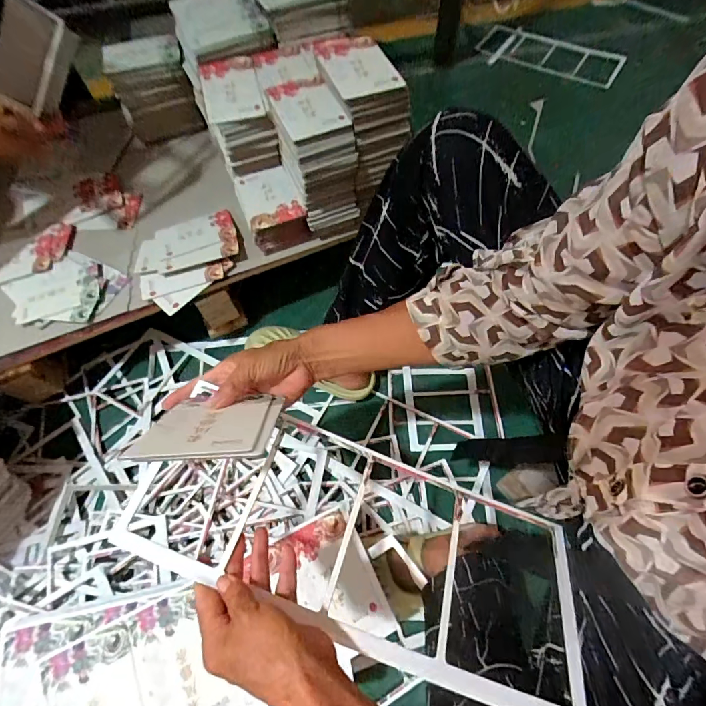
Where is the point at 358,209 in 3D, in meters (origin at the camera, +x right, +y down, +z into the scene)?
(0.007, -0.246, 0.662)

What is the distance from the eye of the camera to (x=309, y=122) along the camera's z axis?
0.531m

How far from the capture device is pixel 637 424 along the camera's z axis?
260 mm

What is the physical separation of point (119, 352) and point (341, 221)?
0.508 metres

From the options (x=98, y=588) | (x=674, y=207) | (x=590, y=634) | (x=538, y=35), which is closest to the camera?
(x=674, y=207)

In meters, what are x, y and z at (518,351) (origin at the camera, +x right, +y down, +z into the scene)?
(0.157, -0.001, 0.378)

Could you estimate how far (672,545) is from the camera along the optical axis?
9.50 inches

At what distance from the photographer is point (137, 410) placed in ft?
2.317

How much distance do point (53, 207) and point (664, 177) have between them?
0.958 meters

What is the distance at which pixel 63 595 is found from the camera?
527mm

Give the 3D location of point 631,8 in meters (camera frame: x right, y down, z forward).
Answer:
(0.851, -1.057, 1.204)

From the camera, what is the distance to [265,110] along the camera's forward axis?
605 millimetres

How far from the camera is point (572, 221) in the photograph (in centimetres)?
27.3

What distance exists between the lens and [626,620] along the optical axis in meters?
0.311

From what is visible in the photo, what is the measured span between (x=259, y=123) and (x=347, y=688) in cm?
69.8

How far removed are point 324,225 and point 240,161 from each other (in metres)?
0.176

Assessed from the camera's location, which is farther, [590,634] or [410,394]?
[410,394]

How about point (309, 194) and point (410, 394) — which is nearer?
point (309, 194)

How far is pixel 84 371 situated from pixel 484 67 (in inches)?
51.02

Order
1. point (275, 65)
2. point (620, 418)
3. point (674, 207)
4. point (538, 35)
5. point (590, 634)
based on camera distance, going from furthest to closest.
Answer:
point (538, 35) > point (275, 65) > point (590, 634) > point (620, 418) > point (674, 207)

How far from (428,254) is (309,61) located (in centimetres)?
42.7

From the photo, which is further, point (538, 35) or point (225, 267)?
point (538, 35)

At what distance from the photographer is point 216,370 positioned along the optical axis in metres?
0.406
